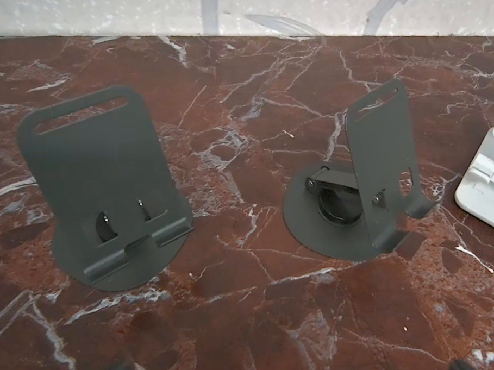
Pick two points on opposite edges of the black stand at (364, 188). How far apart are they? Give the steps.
Real size ≈ 9.5 cm
Edge pixels: (314, 250), (411, 132)
Size in pixels = sqrt((411 - 314)^2 + (250 - 132)^2) = 153 px
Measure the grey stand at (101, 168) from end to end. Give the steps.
Real size ≈ 11.0 cm
Edge pixels: (79, 98), (139, 285)
Size in pixels = sqrt((139 - 79)^2 + (285 - 98)^2) = 196 px
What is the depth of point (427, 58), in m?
0.421
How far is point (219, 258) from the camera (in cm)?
23.6
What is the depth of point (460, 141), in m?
0.332
